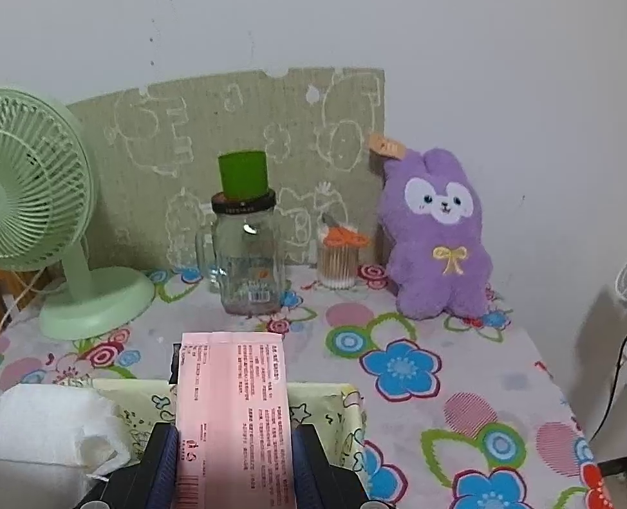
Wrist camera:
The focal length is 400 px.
Estimate how far from the lens the purple plush rabbit at x=437, y=236 is. Measure in millimeters.
450 millimetres.
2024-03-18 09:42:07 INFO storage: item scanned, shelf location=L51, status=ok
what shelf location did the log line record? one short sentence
the log line recorded shelf location L51.
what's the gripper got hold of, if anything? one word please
packet
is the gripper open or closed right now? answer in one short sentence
it's closed around a pink packet, with the jaws held apart by its width.
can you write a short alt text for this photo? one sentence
a table with a floral cloth holds a green fan, a glass jar mug, a container of cotton swabs and a purple plush toy, with a gripper in the foreground.
